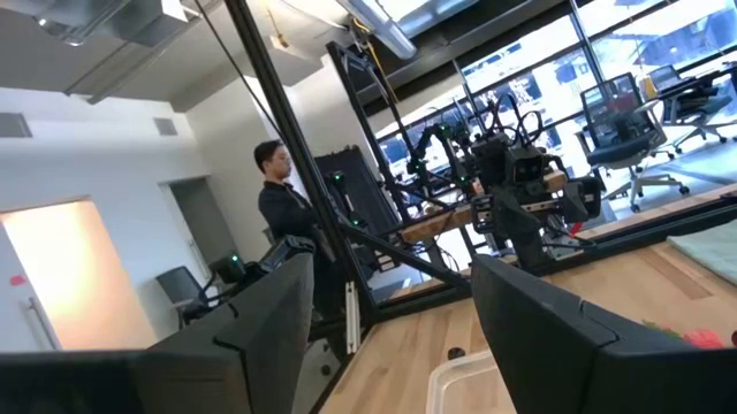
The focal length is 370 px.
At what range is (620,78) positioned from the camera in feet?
10.939

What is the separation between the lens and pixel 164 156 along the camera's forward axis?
151.47 inches

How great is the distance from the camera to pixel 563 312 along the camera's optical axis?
70 millimetres

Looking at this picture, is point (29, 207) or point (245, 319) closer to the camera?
point (245, 319)

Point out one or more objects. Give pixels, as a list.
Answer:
- person (282,200)

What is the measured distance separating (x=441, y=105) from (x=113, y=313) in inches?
142.59

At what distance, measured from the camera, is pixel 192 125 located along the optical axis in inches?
164.08

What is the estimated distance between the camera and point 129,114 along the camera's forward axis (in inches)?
144.85

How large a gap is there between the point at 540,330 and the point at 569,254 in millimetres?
703

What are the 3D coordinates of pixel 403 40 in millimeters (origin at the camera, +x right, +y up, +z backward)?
(364, 1645, -3684)

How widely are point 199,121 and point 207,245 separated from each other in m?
1.391

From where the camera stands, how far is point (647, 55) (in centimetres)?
356.9

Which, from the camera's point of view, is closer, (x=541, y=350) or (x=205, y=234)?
(x=541, y=350)

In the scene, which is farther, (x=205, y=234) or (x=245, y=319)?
(x=205, y=234)

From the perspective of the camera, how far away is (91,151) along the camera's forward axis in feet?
10.577

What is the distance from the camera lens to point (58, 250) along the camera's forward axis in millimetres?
2726

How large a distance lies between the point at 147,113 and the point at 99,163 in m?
0.873

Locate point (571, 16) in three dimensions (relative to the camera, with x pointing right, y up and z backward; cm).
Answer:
(205.0, 191.0, -371.1)
